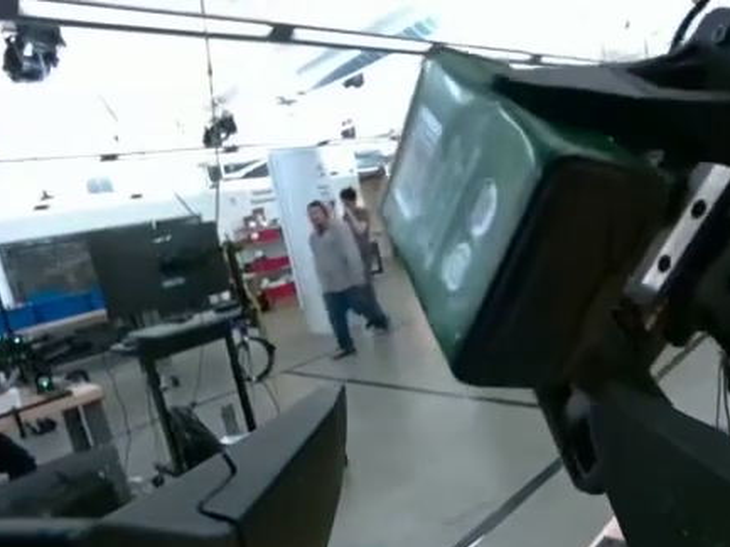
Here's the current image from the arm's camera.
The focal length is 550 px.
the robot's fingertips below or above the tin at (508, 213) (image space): below
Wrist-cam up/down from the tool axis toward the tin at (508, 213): up
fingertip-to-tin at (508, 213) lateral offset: 9 mm to the right
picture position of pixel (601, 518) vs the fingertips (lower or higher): lower
